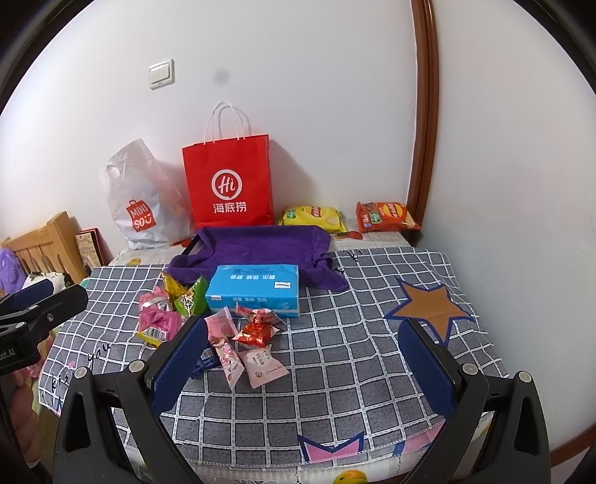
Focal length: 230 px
pixel column 470, row 218 depth from viewpoint (mm): 464
the yellow chip bag at pixel column 311, row 217 ↔ the orange chip bag at pixel column 386, row 216 distance (mm): 231
camera depth of the orange chip bag at pixel column 386, row 216 (mm): 667
range to the yellow chip bag at pixel column 311, row 217 (mm): 650
